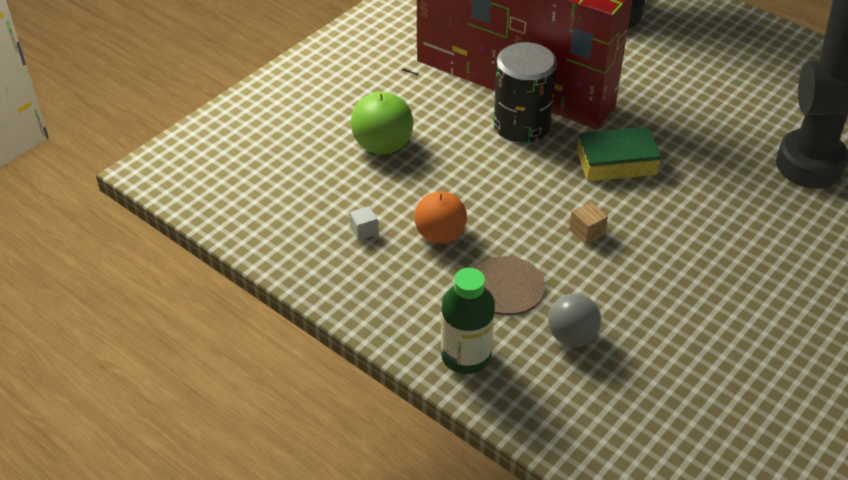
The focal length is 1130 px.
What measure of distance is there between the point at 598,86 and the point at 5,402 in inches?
50.43

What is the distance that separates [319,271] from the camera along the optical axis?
128.6cm

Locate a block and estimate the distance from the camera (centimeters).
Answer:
[364, 223], 130.4 centimeters

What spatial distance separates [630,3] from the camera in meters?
1.372

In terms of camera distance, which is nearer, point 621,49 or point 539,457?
point 539,457

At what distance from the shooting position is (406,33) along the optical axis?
63.29 inches

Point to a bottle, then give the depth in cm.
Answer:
[467,323], 112.5 cm

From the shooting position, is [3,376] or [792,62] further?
[3,376]

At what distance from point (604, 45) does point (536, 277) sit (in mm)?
307

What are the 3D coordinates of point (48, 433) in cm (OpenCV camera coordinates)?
(-67.3, 34.7, 201.8)

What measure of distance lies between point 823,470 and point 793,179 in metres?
0.414

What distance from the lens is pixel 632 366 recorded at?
3.909 feet

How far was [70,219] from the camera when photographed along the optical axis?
239.7cm

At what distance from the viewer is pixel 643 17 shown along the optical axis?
163.5cm

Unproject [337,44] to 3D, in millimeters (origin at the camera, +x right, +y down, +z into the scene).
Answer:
(-122, -276, 1589)

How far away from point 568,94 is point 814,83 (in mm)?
306

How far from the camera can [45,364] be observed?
2.126m

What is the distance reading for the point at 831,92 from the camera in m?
1.289

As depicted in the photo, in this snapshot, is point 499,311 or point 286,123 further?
point 286,123
